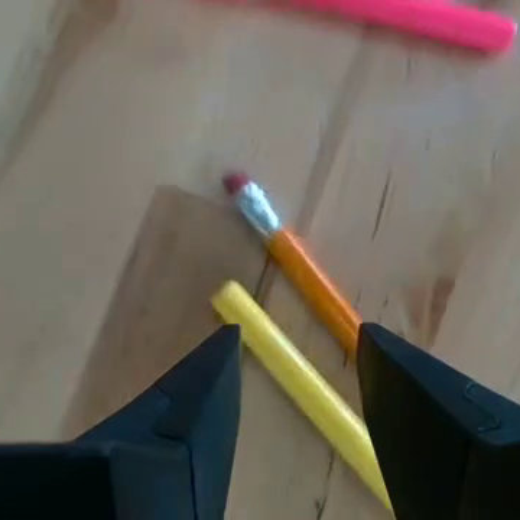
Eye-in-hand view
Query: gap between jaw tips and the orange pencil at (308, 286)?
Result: 0.021 m.
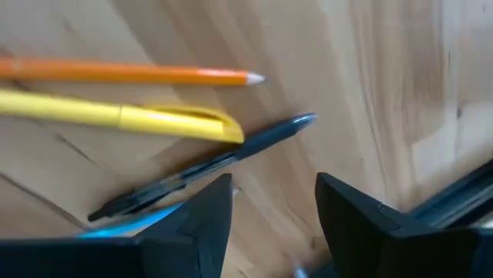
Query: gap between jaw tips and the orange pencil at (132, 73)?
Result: 0.080 m.
